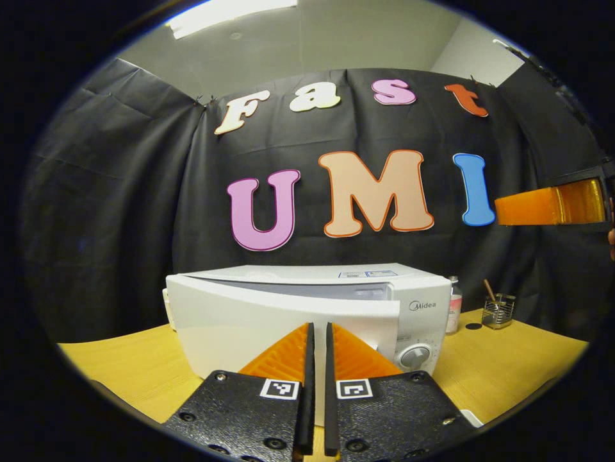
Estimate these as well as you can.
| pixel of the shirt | shirt not visible |
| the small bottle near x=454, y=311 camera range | 0.379m |
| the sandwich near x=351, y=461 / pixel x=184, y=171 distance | no sandwich visible |
